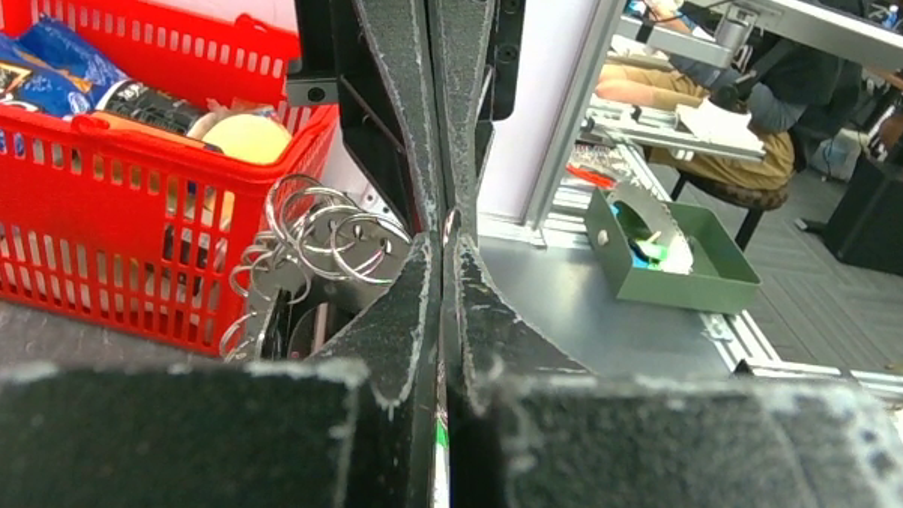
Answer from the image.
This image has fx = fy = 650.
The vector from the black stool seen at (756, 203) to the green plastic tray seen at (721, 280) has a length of 927 millimeters.
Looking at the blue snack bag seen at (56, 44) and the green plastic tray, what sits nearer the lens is the blue snack bag.
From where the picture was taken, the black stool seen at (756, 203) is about 1676 millimeters away.
